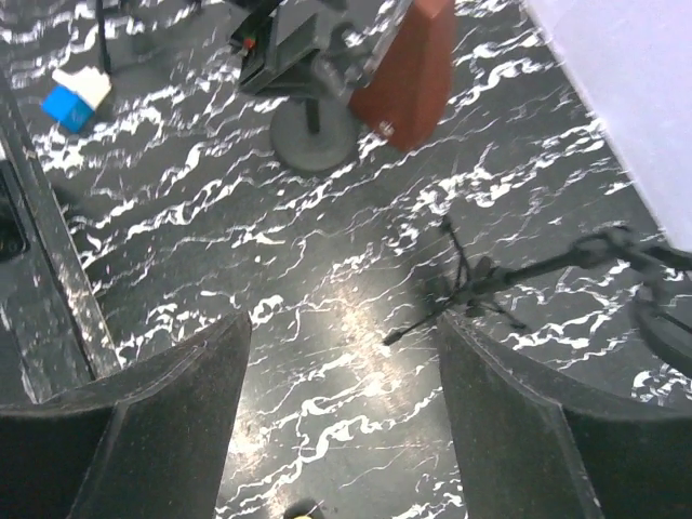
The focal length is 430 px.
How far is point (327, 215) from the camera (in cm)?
54.4
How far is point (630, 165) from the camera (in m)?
0.578
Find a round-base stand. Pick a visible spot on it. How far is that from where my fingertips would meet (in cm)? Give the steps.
Where the fingertips would meet: at (342, 320), depth ~ 14.9 cm
Round-base stand: at (314, 132), depth ~ 54.7 cm
Ahead = object depth - fingertip depth = 54.7 - 14.9 = 39.8 cm
Right of the fingertips ~ -4.0 cm
Down from the fingertips ~ -18.9 cm
Distance = sqrt(ahead**2 + right**2 + down**2) = sqrt(39.8**2 + (-4.0)**2 + (-18.9)**2) = 44.2 cm
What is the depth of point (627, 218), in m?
0.570
